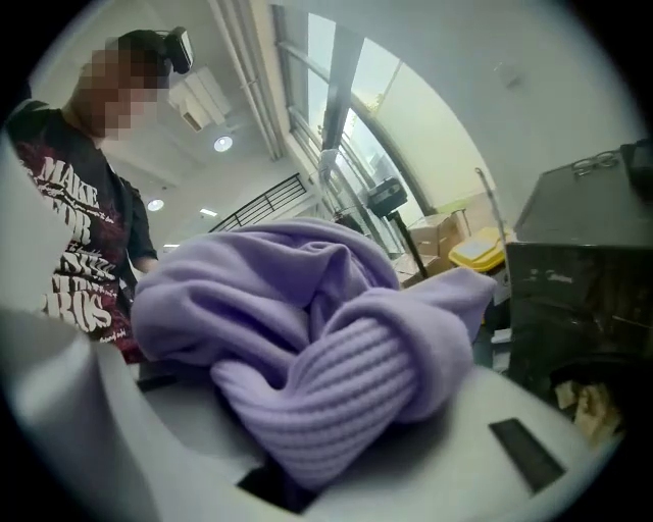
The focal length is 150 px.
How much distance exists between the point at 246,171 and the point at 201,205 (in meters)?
2.026

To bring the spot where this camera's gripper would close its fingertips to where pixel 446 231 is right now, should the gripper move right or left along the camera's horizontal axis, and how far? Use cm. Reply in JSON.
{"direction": "right", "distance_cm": 93.2}

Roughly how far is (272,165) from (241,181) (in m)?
1.252

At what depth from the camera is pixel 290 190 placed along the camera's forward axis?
4930 mm

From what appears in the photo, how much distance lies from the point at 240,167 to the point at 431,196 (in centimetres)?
569.4

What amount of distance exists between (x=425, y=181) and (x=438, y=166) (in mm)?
237

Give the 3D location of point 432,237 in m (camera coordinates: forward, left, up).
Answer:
(1.059, -0.834, 0.155)

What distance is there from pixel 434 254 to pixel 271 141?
5.279m

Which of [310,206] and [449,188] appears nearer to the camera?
[449,188]

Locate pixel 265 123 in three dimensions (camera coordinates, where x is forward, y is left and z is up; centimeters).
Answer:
(320.8, 160.7, 358.3)

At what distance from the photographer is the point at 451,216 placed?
38.69 inches

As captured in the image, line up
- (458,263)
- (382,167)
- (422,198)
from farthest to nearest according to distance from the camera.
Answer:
(382,167) → (422,198) → (458,263)

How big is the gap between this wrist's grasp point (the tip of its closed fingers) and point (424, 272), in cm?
89.6

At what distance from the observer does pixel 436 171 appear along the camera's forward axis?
3.677ft

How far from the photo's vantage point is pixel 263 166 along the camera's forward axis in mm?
4749

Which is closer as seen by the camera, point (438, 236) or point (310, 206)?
point (438, 236)

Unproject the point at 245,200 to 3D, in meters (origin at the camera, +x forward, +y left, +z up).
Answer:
(4.836, 2.798, 1.975)

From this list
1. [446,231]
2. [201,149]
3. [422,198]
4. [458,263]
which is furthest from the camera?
[201,149]

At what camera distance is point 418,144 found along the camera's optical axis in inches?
43.43

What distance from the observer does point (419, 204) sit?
152.8 centimetres

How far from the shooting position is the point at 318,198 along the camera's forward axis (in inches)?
174.67

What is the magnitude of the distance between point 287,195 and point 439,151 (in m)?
4.714

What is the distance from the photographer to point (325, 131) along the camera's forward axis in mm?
2156

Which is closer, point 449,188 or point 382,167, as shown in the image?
point 449,188

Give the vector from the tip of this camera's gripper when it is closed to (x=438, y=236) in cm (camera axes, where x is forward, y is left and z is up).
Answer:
(89.2, -85.2, 20.9)

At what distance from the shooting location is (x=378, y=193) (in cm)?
69.9
